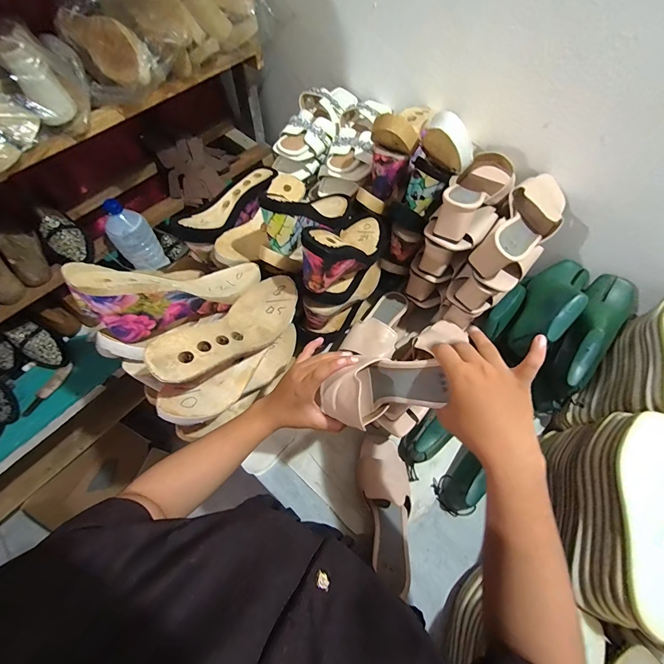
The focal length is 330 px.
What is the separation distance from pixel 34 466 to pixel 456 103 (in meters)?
1.518

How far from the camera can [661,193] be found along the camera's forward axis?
486 mm

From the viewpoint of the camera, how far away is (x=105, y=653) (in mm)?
169

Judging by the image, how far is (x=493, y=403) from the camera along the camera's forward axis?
301 mm

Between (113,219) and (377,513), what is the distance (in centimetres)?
77.1

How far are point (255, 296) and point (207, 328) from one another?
4.05 inches

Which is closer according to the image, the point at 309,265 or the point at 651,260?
the point at 309,265

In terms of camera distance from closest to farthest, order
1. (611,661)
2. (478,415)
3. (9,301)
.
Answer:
(478,415) → (611,661) → (9,301)

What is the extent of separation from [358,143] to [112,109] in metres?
0.455

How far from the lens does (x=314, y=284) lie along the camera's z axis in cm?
45.8

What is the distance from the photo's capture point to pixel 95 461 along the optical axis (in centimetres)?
129.1

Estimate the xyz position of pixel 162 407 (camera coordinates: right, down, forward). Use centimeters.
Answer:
(-19.8, 8.8, 38.4)

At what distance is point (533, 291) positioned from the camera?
2.046ft

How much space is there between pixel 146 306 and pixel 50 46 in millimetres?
547

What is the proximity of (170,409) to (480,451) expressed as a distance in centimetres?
33.9

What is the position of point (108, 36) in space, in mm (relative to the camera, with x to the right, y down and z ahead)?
(-372, -491, 545)

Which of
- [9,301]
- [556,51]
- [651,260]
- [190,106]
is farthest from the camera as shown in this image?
[190,106]

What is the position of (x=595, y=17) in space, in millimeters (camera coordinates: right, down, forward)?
(339, -404, 421)

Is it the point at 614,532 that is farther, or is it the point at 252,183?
the point at 252,183

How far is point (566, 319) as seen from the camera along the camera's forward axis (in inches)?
20.92

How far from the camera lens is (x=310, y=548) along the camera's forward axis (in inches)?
11.46

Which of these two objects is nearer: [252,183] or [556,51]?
[556,51]

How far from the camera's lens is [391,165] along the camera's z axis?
0.535 metres
